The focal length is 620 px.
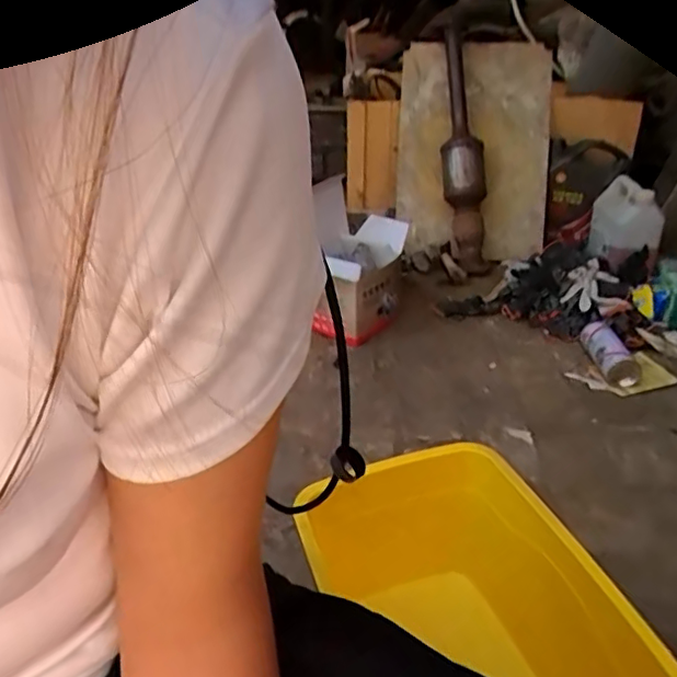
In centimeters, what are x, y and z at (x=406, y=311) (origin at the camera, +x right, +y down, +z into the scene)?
(16.5, -6.5, 149.8)

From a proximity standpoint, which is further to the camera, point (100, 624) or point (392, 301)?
point (392, 301)

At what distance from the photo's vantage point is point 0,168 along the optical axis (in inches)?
6.24

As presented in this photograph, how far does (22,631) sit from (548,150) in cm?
185.4

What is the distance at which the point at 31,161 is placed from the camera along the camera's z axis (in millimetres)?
159

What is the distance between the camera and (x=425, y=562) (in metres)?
0.90

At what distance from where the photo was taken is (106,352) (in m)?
0.20

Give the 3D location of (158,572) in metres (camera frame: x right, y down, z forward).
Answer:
(-0.078, 0.102, 0.269)

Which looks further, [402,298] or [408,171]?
[408,171]

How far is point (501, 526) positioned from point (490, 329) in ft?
2.58

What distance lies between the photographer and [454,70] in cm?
172.7

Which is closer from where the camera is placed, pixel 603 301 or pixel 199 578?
pixel 199 578

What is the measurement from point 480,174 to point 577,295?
0.44 meters

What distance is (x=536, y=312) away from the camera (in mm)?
1468

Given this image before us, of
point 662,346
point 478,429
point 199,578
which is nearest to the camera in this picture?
point 199,578

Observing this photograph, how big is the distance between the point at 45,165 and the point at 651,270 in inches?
65.15

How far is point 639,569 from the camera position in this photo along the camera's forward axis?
842 mm

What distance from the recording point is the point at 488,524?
0.77 m

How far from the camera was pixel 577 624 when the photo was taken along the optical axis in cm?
64.1

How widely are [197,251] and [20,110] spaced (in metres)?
0.06

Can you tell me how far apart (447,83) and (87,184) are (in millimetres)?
1767

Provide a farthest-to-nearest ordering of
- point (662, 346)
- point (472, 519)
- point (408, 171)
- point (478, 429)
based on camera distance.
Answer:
point (408, 171)
point (662, 346)
point (478, 429)
point (472, 519)

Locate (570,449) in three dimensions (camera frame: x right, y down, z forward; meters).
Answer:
(0.418, 0.201, 1.119)
